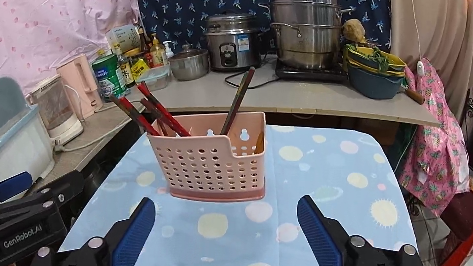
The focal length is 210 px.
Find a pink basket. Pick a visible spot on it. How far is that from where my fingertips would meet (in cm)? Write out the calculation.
Where the fingertips would meet: pixel (228, 202), depth: about 12.9 cm
Pink basket: pixel (204, 166), depth: about 32.4 cm
Forward = object depth - fingertip depth = 32.4 - 12.9 = 19.5 cm
Right of the fingertips: about -3.7 cm
Down from the fingertips: about -0.4 cm
Distance = sqrt(forward^2 + right^2 + down^2) = sqrt(19.5^2 + (-3.7)^2 + (-0.4)^2) = 19.9 cm
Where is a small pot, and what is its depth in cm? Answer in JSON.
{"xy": [189, 65], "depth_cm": 82.7}
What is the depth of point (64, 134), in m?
0.526
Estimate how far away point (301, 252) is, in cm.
26.7
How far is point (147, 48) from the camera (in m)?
1.001
